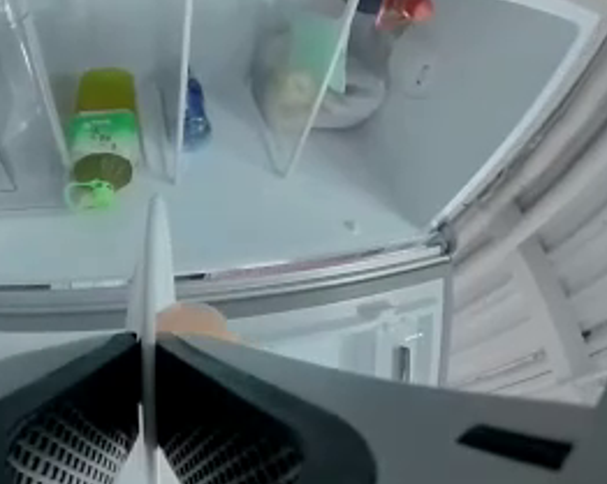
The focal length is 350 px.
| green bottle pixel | <103, 137> |
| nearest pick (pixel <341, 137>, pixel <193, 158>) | pixel <193, 158> |
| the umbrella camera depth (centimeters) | Not in the image |
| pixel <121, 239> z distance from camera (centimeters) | 48.2 |
